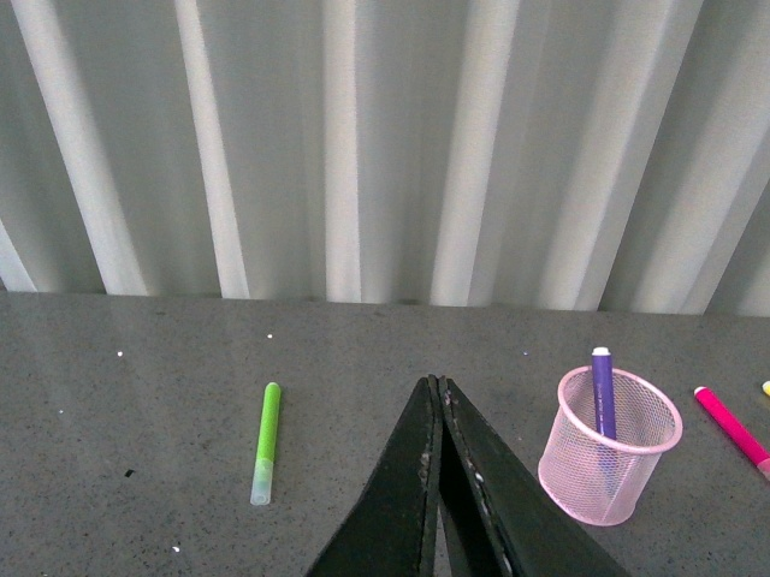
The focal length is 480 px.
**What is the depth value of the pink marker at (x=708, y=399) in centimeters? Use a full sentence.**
Looking through the camera, the pink marker at (x=708, y=399) is about 50.7 cm away.

